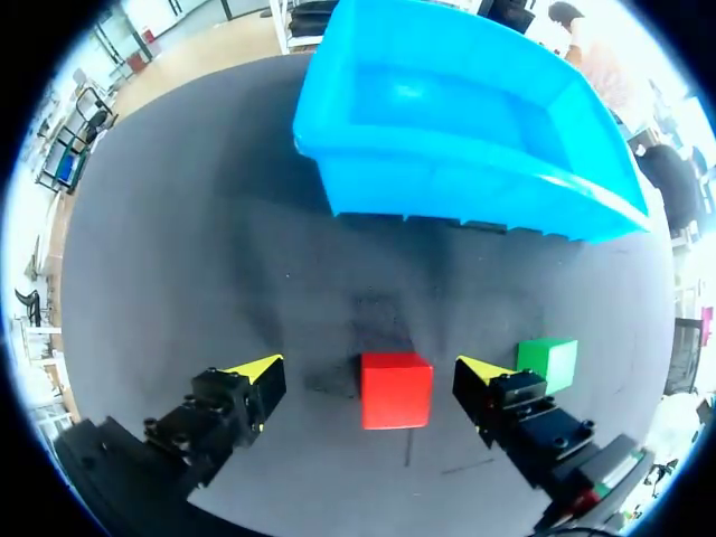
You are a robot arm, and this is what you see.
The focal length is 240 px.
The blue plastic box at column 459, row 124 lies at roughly 13.3 centimeters from the camera.
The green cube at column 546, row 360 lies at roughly 9.5 centimeters from the camera.
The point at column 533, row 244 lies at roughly 13.0 centimeters from the camera.
